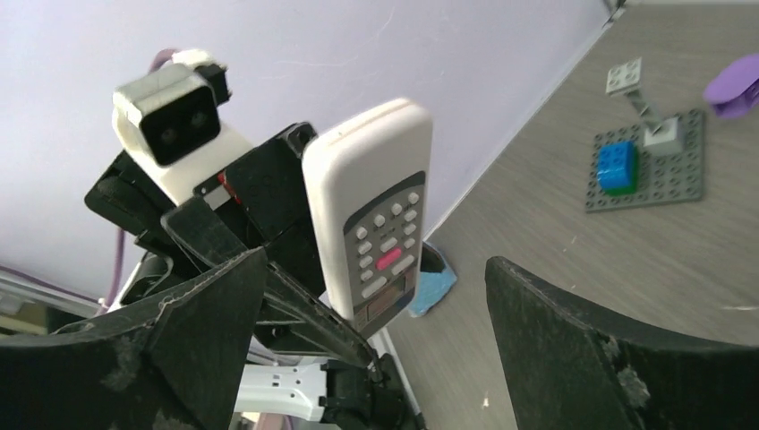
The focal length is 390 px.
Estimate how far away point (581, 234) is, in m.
0.52
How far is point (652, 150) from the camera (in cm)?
46.8
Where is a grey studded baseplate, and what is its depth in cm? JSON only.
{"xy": [670, 175], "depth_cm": 45.4}
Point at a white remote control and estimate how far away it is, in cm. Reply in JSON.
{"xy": [367, 159], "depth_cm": 13.0}
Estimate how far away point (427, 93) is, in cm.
70.6
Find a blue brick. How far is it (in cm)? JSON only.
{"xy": [618, 154], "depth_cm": 47.5}
